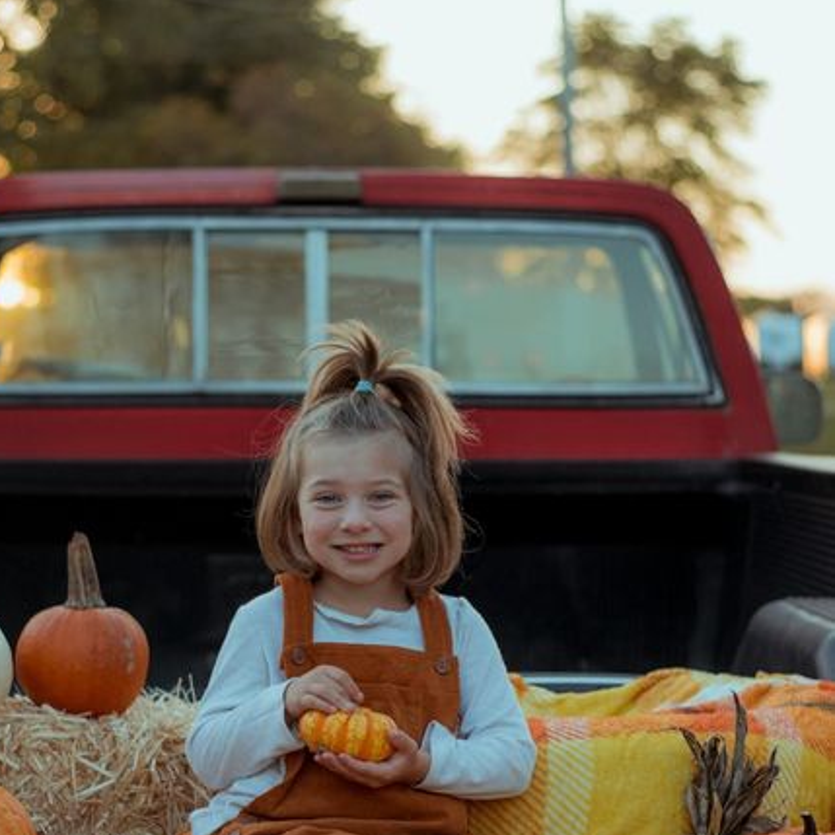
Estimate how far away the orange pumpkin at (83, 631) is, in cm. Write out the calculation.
Endpoints: (81, 532), (81, 715)
Actual span: about 39.1 cm
Span in pixels = 715 - 532 = 183 px
Focal length: about 1870 px
Distance = focal length * actual span / span in pixels = 1870 * 39.1 / 183 = 399.5 cm
